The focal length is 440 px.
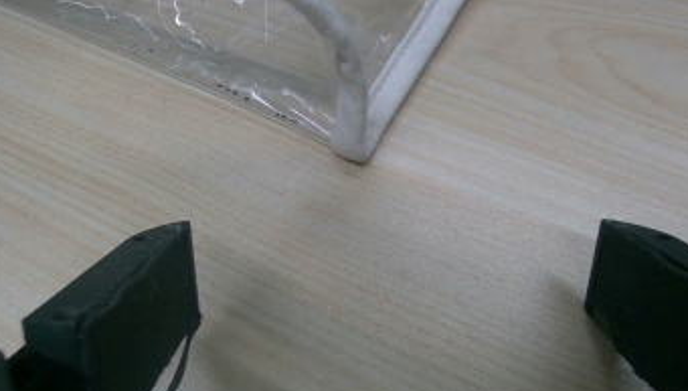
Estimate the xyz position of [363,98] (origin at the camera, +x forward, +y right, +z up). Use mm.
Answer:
(130, 6, 28)

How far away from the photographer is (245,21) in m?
0.161

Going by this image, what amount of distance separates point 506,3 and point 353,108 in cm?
7.3

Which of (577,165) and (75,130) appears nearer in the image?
(577,165)

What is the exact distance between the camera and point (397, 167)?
0.123 m

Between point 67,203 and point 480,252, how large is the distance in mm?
115

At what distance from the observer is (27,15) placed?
17.4 centimetres

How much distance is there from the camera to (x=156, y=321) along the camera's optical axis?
72 mm

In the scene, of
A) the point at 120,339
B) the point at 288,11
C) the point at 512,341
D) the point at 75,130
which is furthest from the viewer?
the point at 288,11

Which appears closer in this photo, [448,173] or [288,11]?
[448,173]

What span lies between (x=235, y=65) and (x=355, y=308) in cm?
9.3

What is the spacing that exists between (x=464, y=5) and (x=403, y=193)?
0.081m

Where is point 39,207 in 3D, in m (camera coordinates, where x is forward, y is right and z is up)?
(0.126, -0.087, -0.004)

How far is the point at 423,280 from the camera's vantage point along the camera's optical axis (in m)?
0.106

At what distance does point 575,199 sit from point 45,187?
149mm

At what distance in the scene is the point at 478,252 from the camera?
0.108m

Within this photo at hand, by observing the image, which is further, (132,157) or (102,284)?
(132,157)

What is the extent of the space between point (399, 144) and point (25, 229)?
108 millimetres

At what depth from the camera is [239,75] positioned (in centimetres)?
14.6

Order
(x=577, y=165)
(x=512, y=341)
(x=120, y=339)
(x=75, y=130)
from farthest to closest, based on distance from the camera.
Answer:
(x=75, y=130)
(x=577, y=165)
(x=512, y=341)
(x=120, y=339)

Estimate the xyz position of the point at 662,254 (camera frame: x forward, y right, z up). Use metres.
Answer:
(0.070, 0.052, -0.010)

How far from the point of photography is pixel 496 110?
0.130 metres

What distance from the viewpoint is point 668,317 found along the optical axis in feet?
0.219
